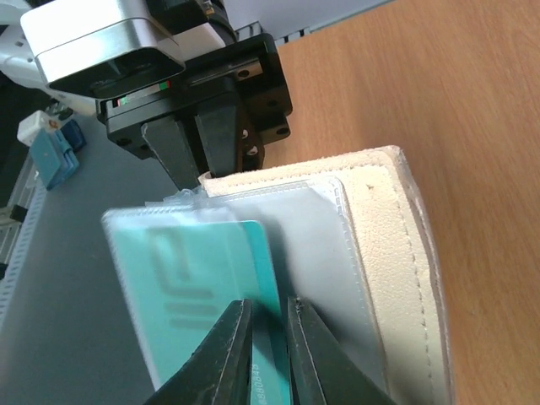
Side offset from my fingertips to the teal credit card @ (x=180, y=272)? Approximately 2.8 cm to the left.
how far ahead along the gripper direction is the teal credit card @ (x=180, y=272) Around 1.3 cm to go.
